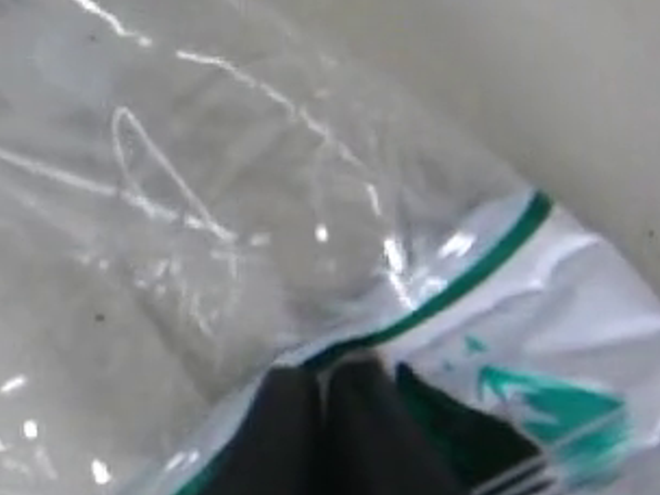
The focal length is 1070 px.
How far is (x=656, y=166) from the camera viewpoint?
108mm

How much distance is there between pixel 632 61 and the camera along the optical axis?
0.105 meters

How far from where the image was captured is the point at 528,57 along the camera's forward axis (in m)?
0.108

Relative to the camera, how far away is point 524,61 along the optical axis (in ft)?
0.357

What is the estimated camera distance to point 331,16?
11.4cm

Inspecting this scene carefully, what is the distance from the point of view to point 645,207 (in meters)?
0.110

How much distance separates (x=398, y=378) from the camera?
11.3cm

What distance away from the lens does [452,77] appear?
4.41 inches

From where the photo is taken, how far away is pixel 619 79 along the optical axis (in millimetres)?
106
